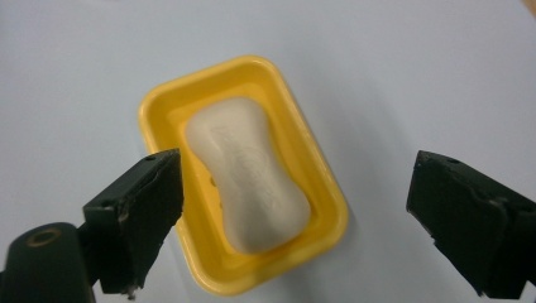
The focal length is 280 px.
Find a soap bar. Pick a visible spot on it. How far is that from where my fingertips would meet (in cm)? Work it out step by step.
Where the fingertips would meet: pixel (289, 172), depth ≈ 11.2 cm
Soap bar: pixel (264, 205), depth ≈ 14.6 cm
Forward = object depth - fingertip depth = 14.6 - 11.2 = 3.4 cm
Right of the fingertips ≈ -1.0 cm
Down from the fingertips ≈ 2.0 cm
Total distance = √(forward² + right² + down²) = √(3.4² + (-1.0)² + 2.0²) = 4.1 cm
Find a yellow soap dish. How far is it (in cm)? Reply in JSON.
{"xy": [229, 272], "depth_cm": 14.8}
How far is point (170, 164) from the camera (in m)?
0.085
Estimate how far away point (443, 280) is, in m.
0.181
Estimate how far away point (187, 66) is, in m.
0.211
